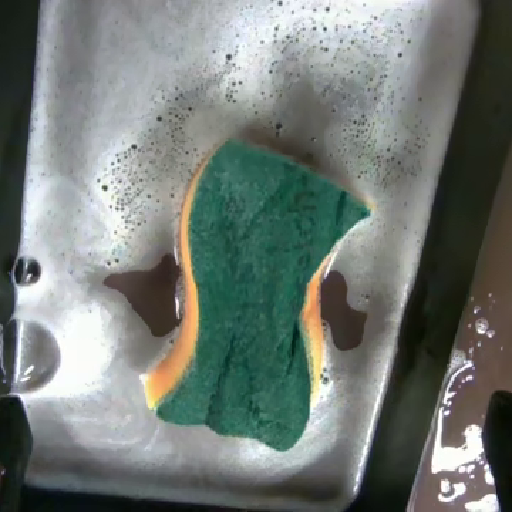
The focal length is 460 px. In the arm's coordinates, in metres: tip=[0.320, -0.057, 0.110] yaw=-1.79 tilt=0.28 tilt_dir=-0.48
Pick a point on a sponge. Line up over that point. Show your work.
Sponge: pixel (252, 290)
Where the gripper would land: (241, 308)
Gap right in the image ~ 0.004 m
Gap up in the image ~ 0.006 m
Image right, in the arm's axes = (cos(yaw), sin(yaw)) = (cos(-1.79), sin(-1.79)) = (-0.217, -0.976)
Image up, in the arm's axes = (-sin(yaw), cos(yaw)) = (0.976, -0.217)
Move = gap right * image right + gap up * image up = 0.004 * (-0.217, -0.976) + 0.006 * (0.976, -0.217) = (0.005, -0.005) m
Target = tip + move = (0.320, -0.057) + (0.005, -0.005) = (0.325, -0.062) m
Length of the move = sqrt(0.005**2 + (-0.005)**2) = 0.007 m
Lined up before moving (within 0.02 m)? 0.007 < 0.02, so yes
